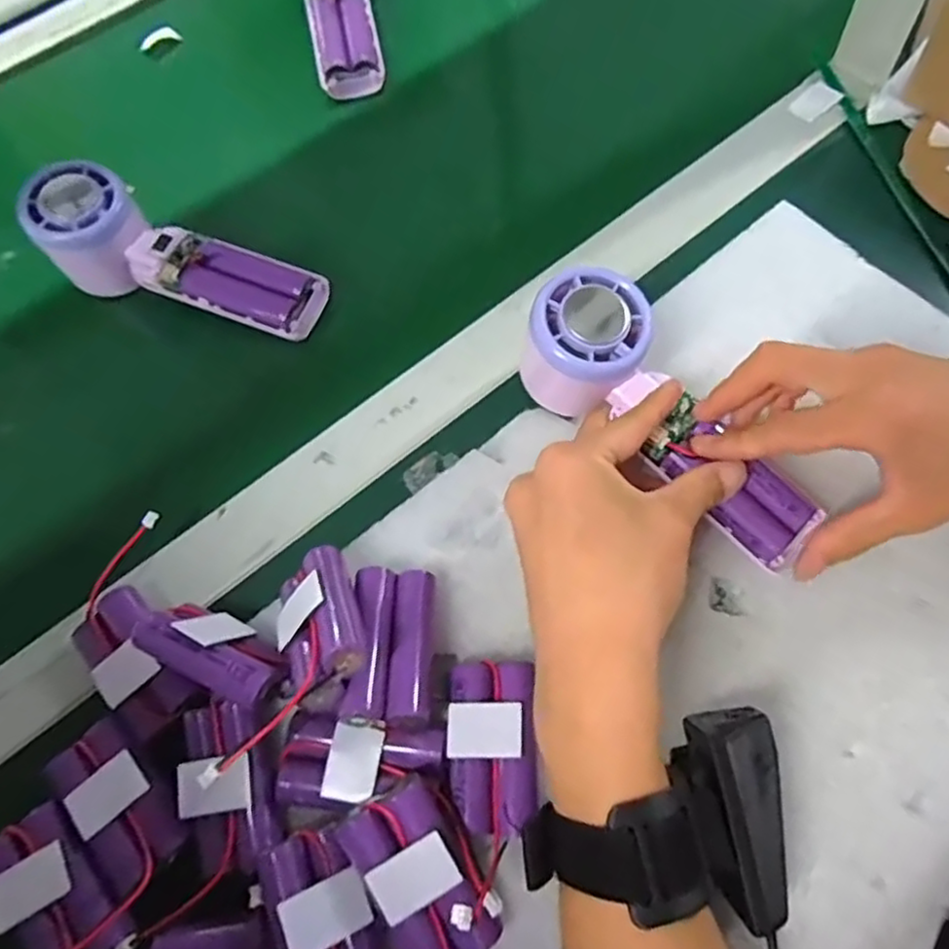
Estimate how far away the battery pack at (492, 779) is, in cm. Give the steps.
Endpoints: (491, 661), (498, 839)
True span ~ 7.4 cm
Span in pixels = sqrt((498 - 491)**2 + (839 - 661)**2) = 178 px
Focal length ~ 680 px
Depth = focal length * true span / span in pixels = 680 * 7.4 / 178 = 28.3 cm
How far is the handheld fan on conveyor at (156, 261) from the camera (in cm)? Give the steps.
Endpoints: (20, 190), (310, 334)
True span ~ 19.0 cm
Span in pixels = sqrt((310 - 20)**2 + (334 - 190)**2) = 324 px
Depth = focal length * true span / span in pixels = 680 * 19.0 / 324 = 39.9 cm
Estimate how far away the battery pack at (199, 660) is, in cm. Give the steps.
Endpoints: (98, 603), (268, 691)
True span ~ 8.2 cm
Span in pixels = sqrt((268 - 98)**2 + (691 - 603)**2) = 191 px
Depth = focal length * true span / span in pixels = 680 * 8.2 / 191 = 29.2 cm
